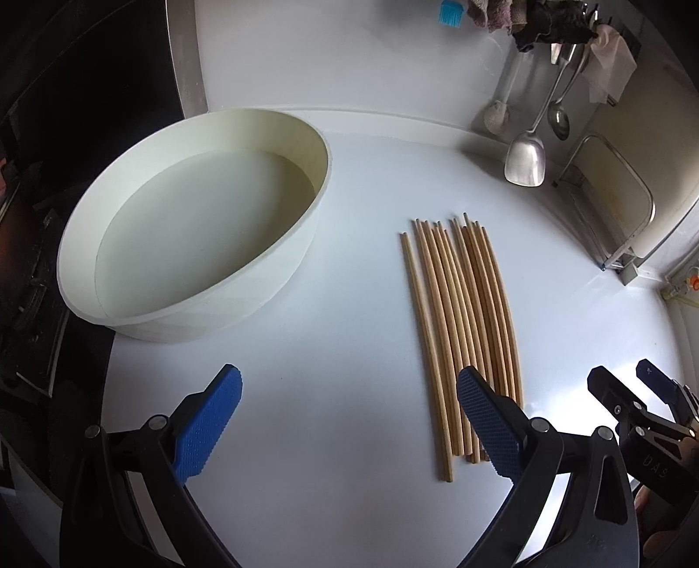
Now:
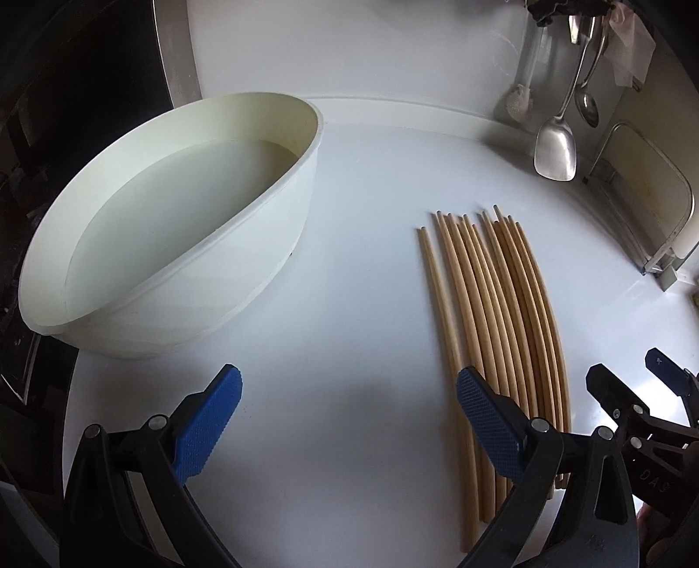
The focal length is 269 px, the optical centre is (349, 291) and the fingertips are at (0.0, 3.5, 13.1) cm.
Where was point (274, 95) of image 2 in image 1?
[280, 115]
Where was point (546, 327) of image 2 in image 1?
[502, 320]
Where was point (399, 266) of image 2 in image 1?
[385, 269]
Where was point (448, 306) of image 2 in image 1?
[424, 302]
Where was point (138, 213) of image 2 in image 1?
[161, 217]
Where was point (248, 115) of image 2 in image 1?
[256, 129]
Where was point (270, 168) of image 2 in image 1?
[281, 182]
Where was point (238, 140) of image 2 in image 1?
[247, 150]
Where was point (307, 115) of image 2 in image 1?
[313, 138]
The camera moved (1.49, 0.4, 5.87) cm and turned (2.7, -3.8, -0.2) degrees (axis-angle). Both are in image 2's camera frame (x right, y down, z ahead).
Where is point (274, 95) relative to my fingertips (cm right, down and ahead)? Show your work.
Match in image 1: (280, 115)
Lens distortion: too large to triangulate
Estimated depth ≈ 19.8 cm
Right of the camera ≈ -7.1 cm
Down from the camera ≈ -18.5 cm
Offset = (right, down, depth) - fingertips = (-7.1, -18.5, 19.8) - (0.0, 3.5, 13.1) = (-7.1, -22.0, 6.7) cm
Would the fingertips close on that exact spot? no
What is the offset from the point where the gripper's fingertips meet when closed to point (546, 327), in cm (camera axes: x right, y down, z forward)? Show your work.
Match in image 1: (502, 320)
Lens distortion: too large to triangulate
Estimated depth ≈ 16.0 cm
Right of the camera ≈ 14.7 cm
Down from the camera ≈ 2.7 cm
Offset = (right, down, depth) - fingertips = (14.7, 2.7, 16.0) - (0.0, 3.5, 13.1) = (14.7, -0.8, 2.9) cm
Would the fingertips close on that exact spot? no
